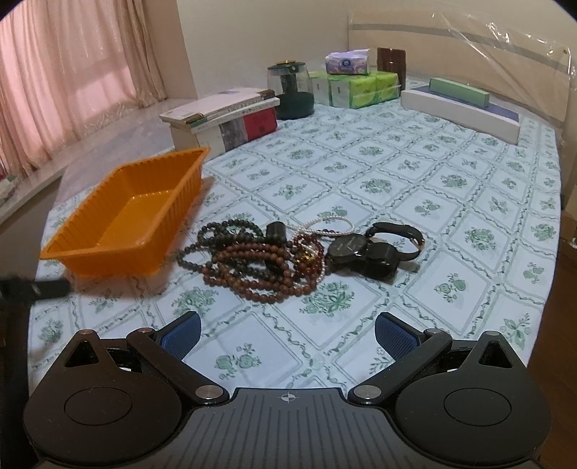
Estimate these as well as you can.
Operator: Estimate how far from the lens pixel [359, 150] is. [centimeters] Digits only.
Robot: 48.0
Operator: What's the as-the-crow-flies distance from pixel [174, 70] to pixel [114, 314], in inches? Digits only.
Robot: 64.3
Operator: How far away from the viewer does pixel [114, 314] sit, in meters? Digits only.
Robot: 0.262
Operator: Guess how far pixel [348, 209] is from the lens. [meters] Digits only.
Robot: 0.349
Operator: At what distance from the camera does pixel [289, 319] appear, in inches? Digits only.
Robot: 9.4
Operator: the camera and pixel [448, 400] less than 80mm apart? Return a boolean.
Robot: true
